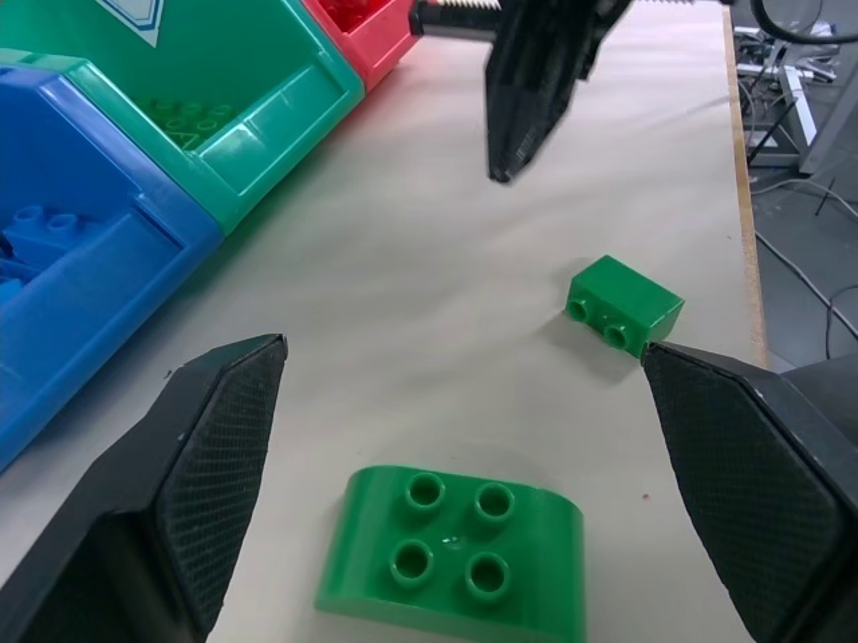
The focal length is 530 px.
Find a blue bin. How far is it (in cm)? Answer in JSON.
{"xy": [102, 235], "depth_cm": 15.6}
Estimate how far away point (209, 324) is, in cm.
19.6
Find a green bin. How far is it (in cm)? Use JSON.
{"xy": [195, 106], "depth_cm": 28.6}
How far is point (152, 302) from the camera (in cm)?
16.1
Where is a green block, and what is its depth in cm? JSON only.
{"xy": [463, 556], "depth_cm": 11.2}
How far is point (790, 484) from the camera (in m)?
0.064
